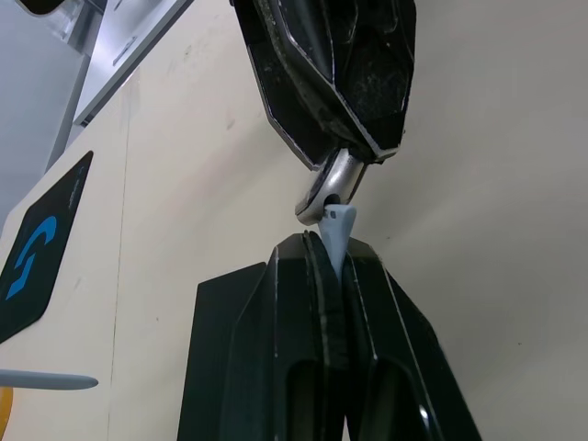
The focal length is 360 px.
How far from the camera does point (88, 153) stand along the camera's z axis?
1.803ft

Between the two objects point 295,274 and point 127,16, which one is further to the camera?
point 127,16

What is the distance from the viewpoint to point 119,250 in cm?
34.1

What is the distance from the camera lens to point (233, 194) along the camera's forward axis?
0.252m

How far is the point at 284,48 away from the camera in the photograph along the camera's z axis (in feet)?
0.240

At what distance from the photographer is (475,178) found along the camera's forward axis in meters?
0.145

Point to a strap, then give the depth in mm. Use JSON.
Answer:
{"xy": [338, 231], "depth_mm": 74}

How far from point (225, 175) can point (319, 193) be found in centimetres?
19.8

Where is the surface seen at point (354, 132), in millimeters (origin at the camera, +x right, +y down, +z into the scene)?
(13, -17, 71)

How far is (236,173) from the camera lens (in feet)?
0.858

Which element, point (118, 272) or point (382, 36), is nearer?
point (382, 36)

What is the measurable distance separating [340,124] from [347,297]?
1.32 inches

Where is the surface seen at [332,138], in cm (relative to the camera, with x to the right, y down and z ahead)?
(1.0, -1.8, 8.0)

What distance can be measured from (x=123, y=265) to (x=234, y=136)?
0.153 meters

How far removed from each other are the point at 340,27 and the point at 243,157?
0.661 feet

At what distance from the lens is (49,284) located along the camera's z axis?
1.323ft

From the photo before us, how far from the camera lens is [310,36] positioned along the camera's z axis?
67mm

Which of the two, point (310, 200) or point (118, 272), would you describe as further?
point (118, 272)
